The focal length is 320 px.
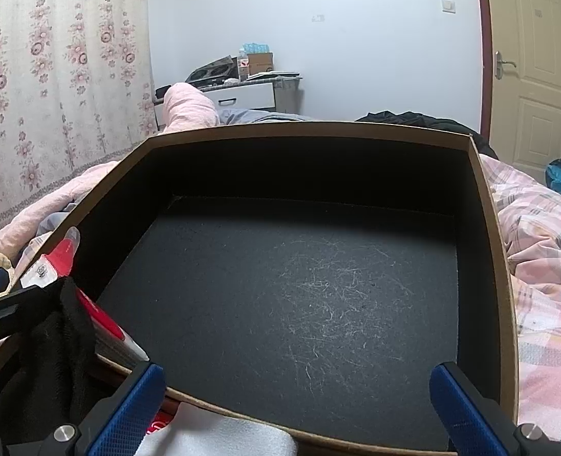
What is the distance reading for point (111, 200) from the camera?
0.899 ft

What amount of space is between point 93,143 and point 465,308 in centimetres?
200.1

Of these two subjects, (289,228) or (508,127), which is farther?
(508,127)

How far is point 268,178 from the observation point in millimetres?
294

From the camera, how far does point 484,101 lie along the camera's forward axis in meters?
1.589

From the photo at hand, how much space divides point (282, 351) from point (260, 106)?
1866mm

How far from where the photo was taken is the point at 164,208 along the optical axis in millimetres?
340

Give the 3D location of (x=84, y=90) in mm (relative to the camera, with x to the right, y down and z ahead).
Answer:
(-1145, -860, 1490)

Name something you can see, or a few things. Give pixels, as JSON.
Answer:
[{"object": "pack", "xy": [62, 255]}]

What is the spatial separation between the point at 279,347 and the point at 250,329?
0.082 ft

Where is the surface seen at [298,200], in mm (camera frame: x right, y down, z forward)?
(17, -26, 297)

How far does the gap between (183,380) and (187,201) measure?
0.683 ft

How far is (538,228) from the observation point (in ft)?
0.912

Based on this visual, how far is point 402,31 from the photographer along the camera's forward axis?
5.623 ft

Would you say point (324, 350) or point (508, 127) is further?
point (508, 127)

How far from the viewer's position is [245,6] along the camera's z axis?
1.944 meters

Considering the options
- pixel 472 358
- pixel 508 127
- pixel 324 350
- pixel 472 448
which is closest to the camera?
pixel 472 448

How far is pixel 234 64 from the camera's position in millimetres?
2003
